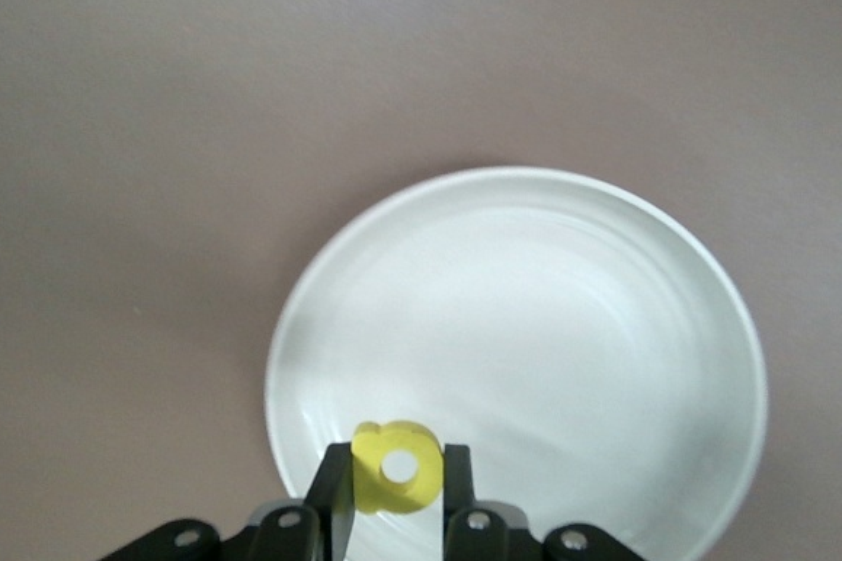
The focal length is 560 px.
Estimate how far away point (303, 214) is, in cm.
23.9
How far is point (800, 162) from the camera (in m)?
0.223
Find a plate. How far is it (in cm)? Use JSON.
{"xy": [524, 310], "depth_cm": 23.6}
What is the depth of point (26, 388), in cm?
26.3
